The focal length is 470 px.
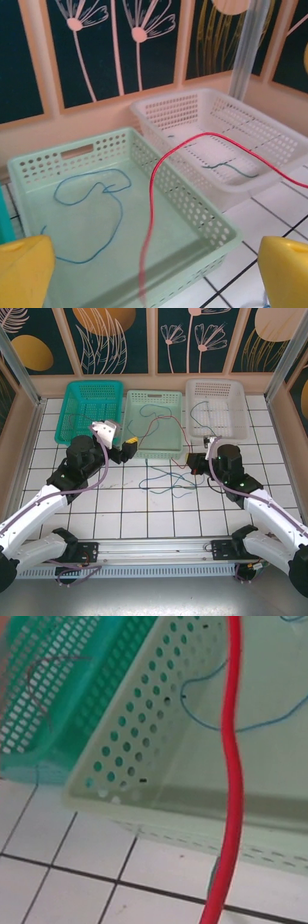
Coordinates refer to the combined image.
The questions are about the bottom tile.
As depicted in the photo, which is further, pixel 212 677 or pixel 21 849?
pixel 21 849

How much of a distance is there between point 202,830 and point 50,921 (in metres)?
0.227

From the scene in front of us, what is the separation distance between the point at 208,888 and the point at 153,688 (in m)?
0.184

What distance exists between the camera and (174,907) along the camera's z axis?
0.342 metres

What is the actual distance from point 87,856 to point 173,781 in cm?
10.8

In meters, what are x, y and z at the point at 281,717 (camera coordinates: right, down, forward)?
(0.103, -0.043, 0.381)

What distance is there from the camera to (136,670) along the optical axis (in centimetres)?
40.3

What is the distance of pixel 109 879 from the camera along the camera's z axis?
0.402 m

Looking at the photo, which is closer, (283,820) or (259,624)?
(283,820)

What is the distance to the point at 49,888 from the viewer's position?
1.465 feet

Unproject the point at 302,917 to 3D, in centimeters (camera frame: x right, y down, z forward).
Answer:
(9.1, 9.0, 27.7)

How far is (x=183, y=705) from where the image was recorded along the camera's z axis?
43.9cm

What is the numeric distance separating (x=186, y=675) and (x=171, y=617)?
0.051m

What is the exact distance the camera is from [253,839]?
23.1cm

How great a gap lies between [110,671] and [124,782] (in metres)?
0.101

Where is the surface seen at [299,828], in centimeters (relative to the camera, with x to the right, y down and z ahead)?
(9.8, 4.0, 31.2)

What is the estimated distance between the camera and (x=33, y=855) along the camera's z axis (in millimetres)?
493

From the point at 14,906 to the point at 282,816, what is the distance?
28.5 centimetres

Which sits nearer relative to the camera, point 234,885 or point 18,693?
point 234,885

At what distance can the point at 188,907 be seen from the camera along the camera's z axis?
33.4 centimetres

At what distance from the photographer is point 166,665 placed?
42.5cm

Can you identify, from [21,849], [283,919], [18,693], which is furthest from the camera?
[18,693]

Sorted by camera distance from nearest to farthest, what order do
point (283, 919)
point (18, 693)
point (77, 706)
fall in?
point (283, 919)
point (77, 706)
point (18, 693)
